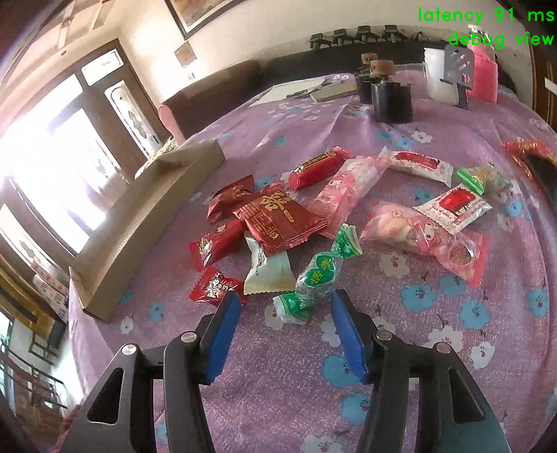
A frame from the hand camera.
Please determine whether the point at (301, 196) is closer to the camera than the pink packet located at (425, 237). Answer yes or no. no
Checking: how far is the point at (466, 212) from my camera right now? 11.0 cm
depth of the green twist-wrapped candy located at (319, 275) 12.3 cm
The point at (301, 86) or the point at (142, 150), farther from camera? the point at (142, 150)
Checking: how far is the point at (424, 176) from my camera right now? 16.0 cm
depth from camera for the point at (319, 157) 20.4 cm
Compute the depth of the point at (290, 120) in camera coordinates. 33.9 cm
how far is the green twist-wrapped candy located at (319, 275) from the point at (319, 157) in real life 13.2 cm
